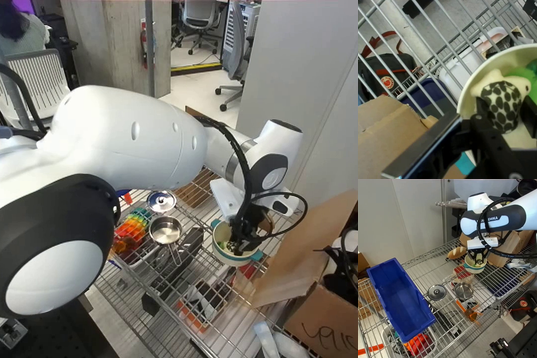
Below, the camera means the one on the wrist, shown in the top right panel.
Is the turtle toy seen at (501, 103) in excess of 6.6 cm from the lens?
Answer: yes
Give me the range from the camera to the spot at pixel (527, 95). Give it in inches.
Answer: 5.9 in
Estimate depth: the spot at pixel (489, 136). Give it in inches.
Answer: 3.8 in
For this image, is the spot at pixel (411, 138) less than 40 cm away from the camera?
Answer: yes
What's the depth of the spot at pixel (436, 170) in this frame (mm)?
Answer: 88 mm
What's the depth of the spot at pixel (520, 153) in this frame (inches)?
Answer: 3.3 in
